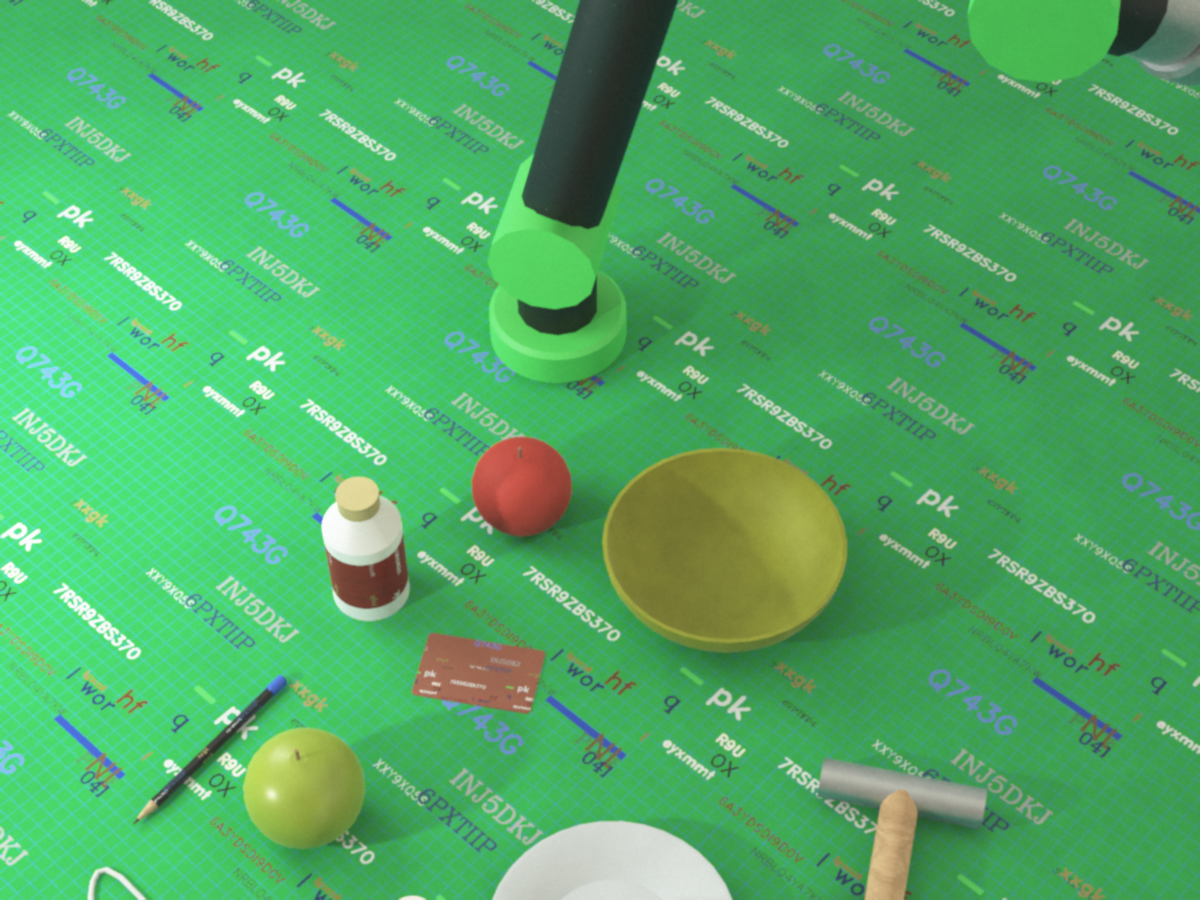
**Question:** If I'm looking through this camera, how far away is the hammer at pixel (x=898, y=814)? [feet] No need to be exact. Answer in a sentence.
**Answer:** The distance between the camera and the hammer at pixel (x=898, y=814) comes out to 5 ft.

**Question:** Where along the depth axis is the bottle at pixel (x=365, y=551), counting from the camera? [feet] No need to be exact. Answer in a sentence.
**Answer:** From the lens, the bottle at pixel (x=365, y=551) is about 5 ft away.

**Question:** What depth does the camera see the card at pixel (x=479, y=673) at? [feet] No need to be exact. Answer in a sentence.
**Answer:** From the lens, the card at pixel (x=479, y=673) is about 5 ft away.

